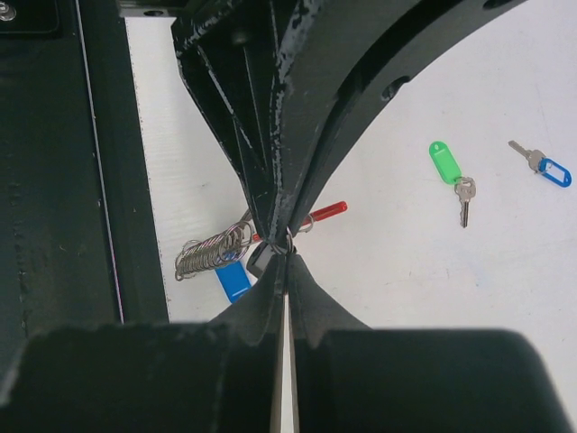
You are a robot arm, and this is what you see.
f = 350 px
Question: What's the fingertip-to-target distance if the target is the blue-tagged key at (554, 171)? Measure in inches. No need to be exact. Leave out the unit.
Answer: 16

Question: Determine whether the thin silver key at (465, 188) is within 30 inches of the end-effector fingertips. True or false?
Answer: True

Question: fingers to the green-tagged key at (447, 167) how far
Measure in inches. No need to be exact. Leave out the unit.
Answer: 11

